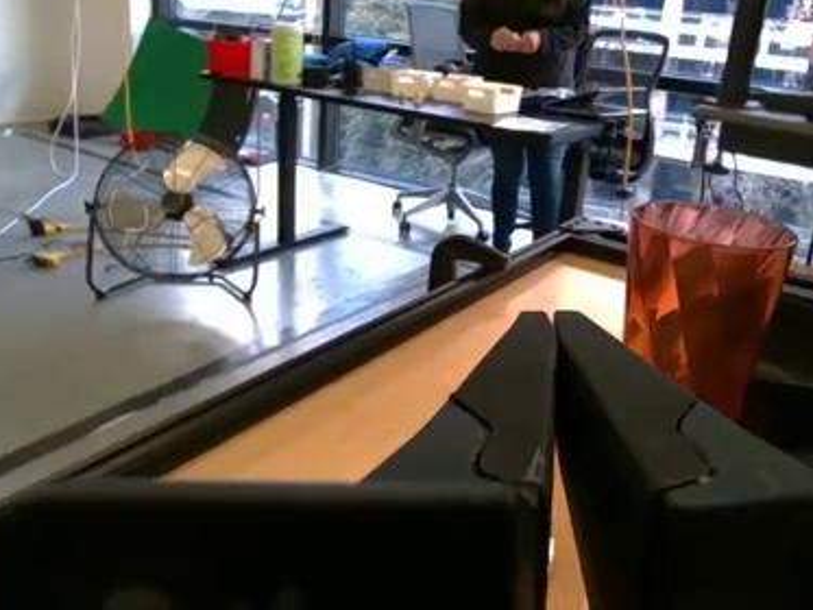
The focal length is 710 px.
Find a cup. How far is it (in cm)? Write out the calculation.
Location: (709, 251)
Edges: (626, 278), (767, 324)
Apparent span = sqrt((767 - 626)^2 + (324 - 278)^2) = 148 px
Actual span: about 7.9 cm
Depth = focal length * actual span / apparent span = 710 * 7.9 / 148 = 37.9 cm
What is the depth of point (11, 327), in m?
2.323
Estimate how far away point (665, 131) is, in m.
3.483
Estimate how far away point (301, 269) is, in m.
3.047
